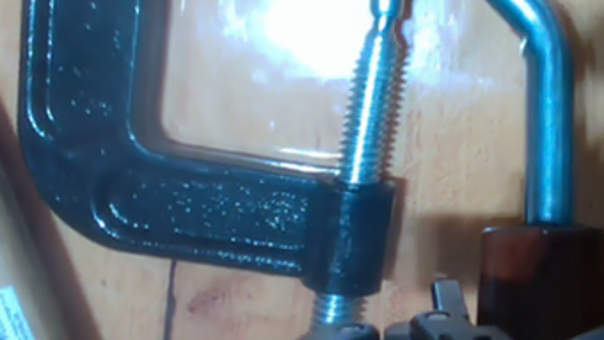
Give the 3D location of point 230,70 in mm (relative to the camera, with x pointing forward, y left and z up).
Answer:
(285, 25, 35)

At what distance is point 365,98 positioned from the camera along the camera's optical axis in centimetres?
25.8

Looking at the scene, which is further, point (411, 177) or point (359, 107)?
point (411, 177)

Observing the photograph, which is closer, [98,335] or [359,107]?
[359,107]

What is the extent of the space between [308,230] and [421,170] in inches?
1.76

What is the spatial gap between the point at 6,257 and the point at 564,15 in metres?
0.20

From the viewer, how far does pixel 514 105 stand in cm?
26.9

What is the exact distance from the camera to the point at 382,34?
25.5 cm

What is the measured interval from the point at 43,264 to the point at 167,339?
5.3cm

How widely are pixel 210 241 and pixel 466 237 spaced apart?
0.09 m

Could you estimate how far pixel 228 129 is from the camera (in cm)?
29.0

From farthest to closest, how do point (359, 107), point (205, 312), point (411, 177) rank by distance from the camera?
point (205, 312) → point (411, 177) → point (359, 107)

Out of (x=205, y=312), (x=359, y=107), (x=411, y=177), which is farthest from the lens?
(x=205, y=312)

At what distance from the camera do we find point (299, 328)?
299mm

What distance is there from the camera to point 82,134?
284mm

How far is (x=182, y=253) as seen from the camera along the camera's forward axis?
286 mm

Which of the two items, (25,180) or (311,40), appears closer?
(311,40)

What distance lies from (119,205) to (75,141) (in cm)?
2.6

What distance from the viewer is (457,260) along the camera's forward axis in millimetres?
284

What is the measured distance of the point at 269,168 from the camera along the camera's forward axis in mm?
282

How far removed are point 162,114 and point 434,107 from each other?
3.79 inches

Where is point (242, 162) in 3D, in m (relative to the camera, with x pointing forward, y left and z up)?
(0.281, 0.020, 0.003)

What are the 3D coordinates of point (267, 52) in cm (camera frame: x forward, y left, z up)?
(28.1, 1.2, 4.1)
